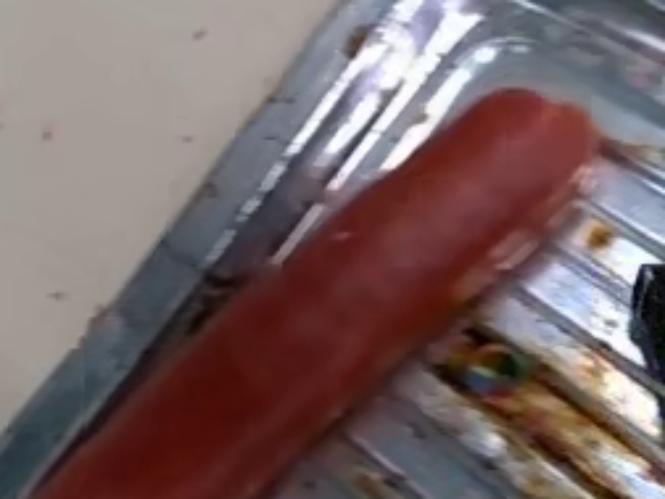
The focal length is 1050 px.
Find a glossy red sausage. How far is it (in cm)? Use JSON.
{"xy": [281, 381], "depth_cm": 12.0}
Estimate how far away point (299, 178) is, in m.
0.143
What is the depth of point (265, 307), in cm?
12.5
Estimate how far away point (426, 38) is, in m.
0.144
